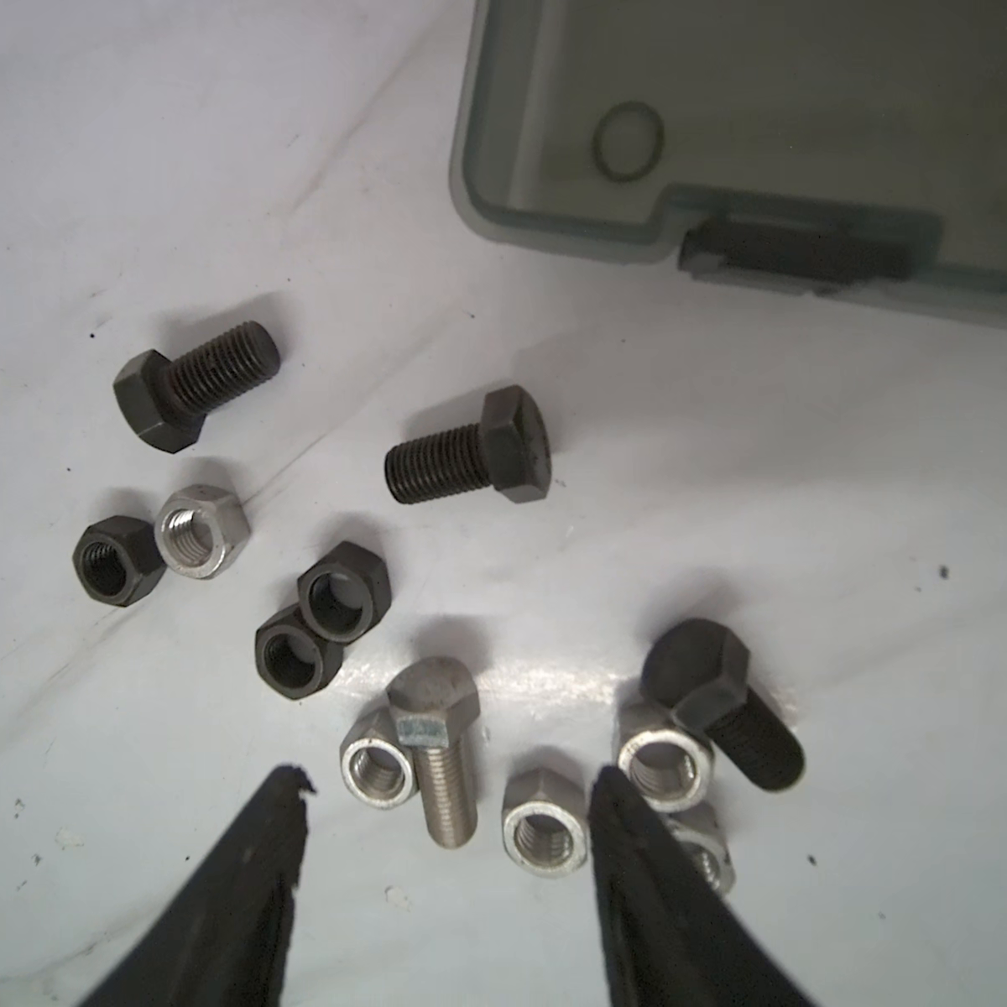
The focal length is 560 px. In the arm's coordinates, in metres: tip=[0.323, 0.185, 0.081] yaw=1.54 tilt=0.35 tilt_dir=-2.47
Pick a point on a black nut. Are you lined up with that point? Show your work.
Black nut: at (341, 585)
Spot straight below the gripper: (505, 626)
Error right in the picture ≈ -0.048 m
Error up in the picture ≈ 0.009 m
Picture right, in the arm's axes = (cos(yaw), sin(yaw)) = (cos(1.54), sin(1.54)) = (0.031, 1.000)
Picture up, in the arm's axes = (-sin(yaw), cos(yaw)) = (-1.000, 0.031)
Move = error right × picture right + error up × picture up = -0.048 × (0.031, 1.000) + 0.009 × (-1.000, 0.031) = (-0.010, -0.048) m
Goal = tip + move = (0.323, 0.185) + (-0.010, -0.048) = (0.313, 0.137) m
Distance to move = √((-0.010)² + (-0.048)²) = 0.049 m
Lined up (within 0.02 m)? 0.049 ≥ 0.02, so no
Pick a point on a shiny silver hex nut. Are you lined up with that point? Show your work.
Shiny silver hex nut: at (375, 764)
Spot straight below the gripper: (505, 626)
Error right in the picture ≈ -0.039 m
Error up in the picture ≈ -0.044 m
Picture right, in the arm's axes = (cos(yaw), sin(yaw)) = (cos(1.54), sin(1.54)) = (0.031, 1.000)
Picture up, in the arm's axes = (-sin(yaw), cos(yaw)) = (-1.000, 0.031)
Move = error right × picture right + error up × picture up = -0.039 × (0.031, 1.000) + (-0.044) × (-1.000, 0.031) = (0.043, -0.040) m
Goal = tip + move = (0.323, 0.185) + (0.043, -0.040) = (0.366, 0.145) m
Distance to move = √(0.043² + (-0.040)²) = 0.059 m
Lined up (within 0.02 m)? 0.059 ≥ 0.02, so no
